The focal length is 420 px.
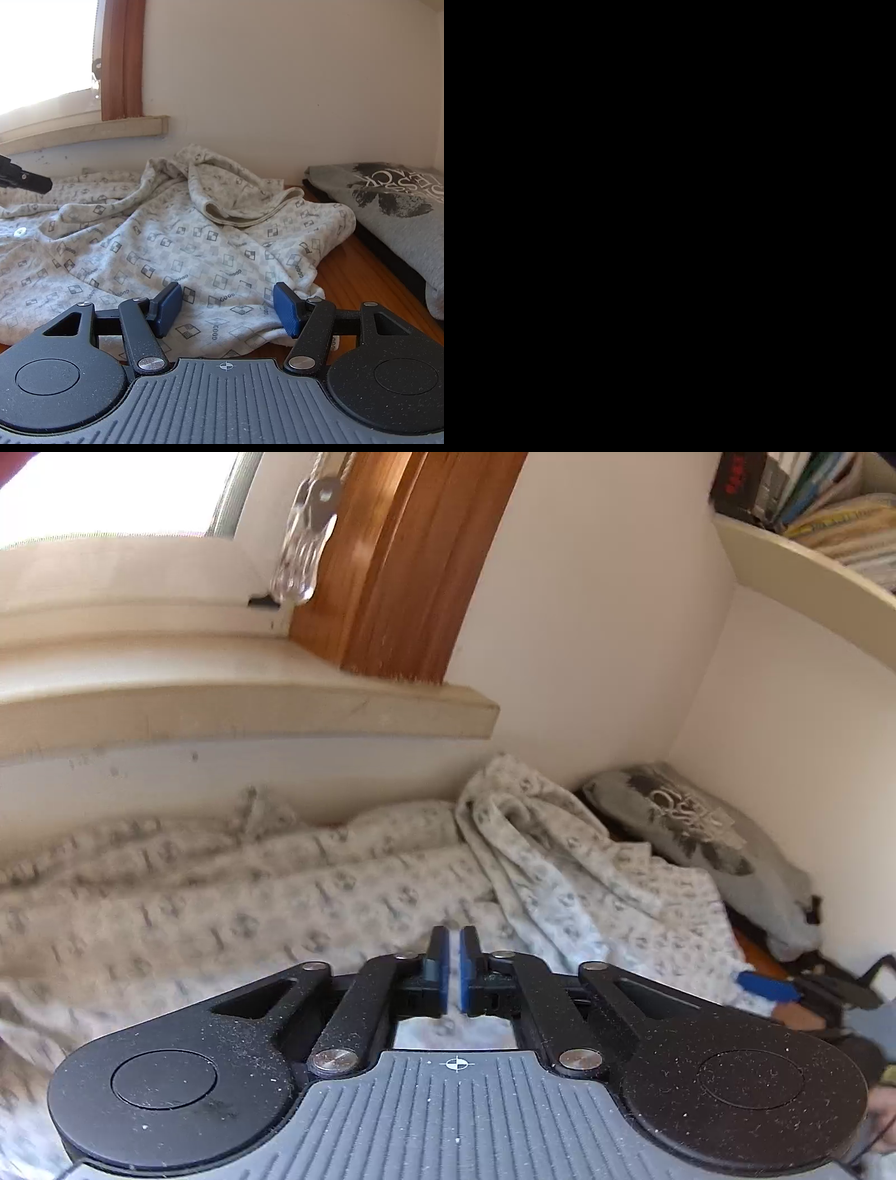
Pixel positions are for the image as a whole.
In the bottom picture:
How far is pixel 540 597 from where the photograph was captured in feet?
0.977

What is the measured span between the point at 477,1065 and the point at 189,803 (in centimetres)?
21.8

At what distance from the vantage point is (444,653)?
254 millimetres

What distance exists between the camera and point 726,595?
0.523 meters

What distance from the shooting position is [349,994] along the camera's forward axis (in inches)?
3.09

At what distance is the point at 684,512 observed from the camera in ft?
1.107

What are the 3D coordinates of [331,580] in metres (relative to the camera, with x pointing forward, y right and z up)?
(0.214, -0.079, 0.155)

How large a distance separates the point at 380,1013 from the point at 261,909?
0.114 metres

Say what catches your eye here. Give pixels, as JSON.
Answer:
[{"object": "bookshelf", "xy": [806, 553]}]

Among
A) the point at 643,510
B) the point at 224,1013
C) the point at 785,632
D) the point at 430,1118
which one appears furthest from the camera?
the point at 785,632

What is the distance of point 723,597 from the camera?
1.703 feet

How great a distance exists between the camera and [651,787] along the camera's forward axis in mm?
498

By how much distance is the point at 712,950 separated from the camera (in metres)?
0.265

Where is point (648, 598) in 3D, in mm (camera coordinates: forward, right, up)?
(395, 222, 275)

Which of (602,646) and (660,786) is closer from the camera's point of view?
(602,646)

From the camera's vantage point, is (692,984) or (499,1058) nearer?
(499,1058)

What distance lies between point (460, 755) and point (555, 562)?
0.187 m

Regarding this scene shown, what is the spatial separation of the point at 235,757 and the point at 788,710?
781 mm
